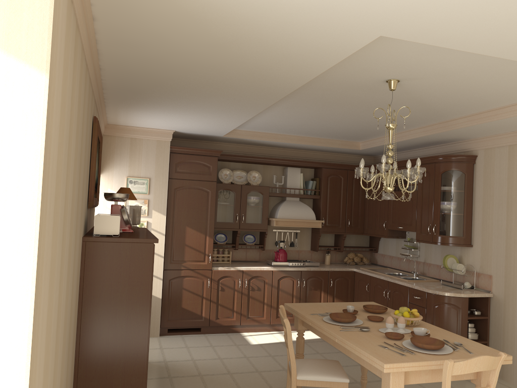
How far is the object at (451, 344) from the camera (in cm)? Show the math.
Edges: (442, 340), (457, 349)
Actual size ≈ 11.2 cm
Size in pixels = √((457 - 442)² + (349 - 340)²) = 17 px
Focal length ≈ 450 px
Depth = focal length × actual size / size in pixels = 450 × 11.2 / 17 = 296.5 cm
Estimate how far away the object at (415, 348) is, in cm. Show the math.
Edges: (402, 344), (452, 351)
Actual size ≈ 31.8 cm
Size in pixels = √((452 - 402)² + (351 - 344)²) = 50 px
Depth = focal length × actual size / size in pixels = 450 × 31.8 / 50 = 286.2 cm
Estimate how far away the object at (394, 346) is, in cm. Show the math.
Edges: (384, 341), (406, 351)
Actual size ≈ 14.8 cm
Size in pixels = √((406 - 384)² + (351 - 341)²) = 24 px
Depth = focal length × actual size / size in pixels = 450 × 14.8 / 24 = 277.5 cm
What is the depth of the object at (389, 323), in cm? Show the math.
Edges: (389, 316), (389, 329)
Actual size ≈ 9.3 cm
Size in pixels = 329 - 316 = 13 px
Depth = focal length × actual size / size in pixels = 450 × 9.3 / 13 = 321.9 cm
